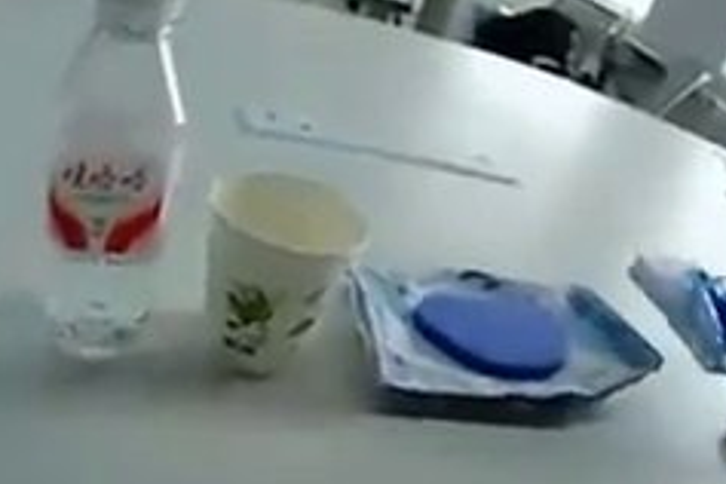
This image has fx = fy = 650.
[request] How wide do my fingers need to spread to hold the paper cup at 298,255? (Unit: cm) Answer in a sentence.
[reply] The breadth of the paper cup at 298,255 is about 5.9 centimeters.
